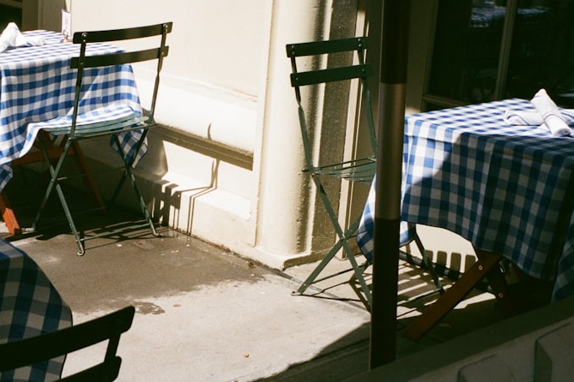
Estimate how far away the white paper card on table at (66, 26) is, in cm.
596.5
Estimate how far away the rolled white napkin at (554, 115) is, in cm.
400.4
